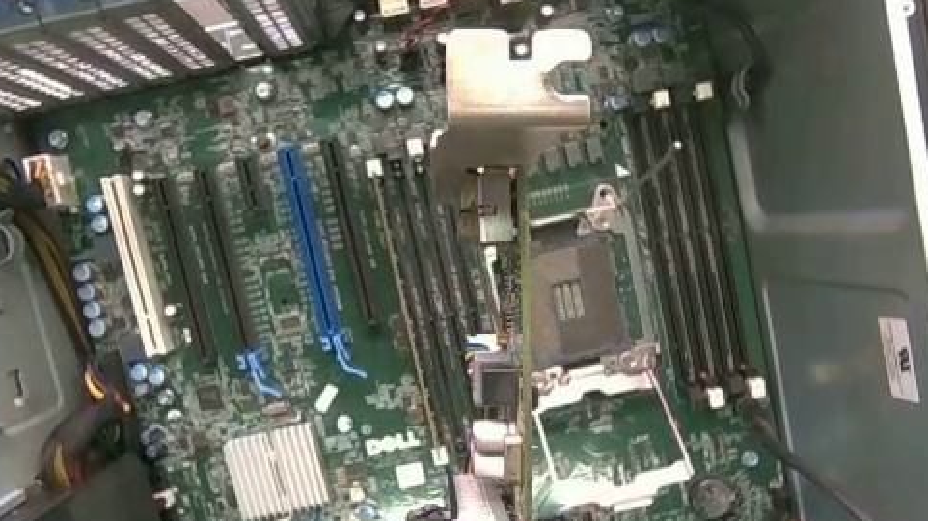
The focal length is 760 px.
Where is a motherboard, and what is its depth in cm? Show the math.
Pixel: (288, 294)
Opposite edges: (128, 369), (740, 216)
Apparent span = √((740 − 128)² + (369 − 216)²) = 631 px
True span ≈ 30.6 cm
Distance = focal length × true span / apparent span = 760 × 30.6 / 631 = 36.9 cm
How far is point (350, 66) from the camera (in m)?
0.358
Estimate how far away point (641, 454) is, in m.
0.381
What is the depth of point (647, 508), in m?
0.383
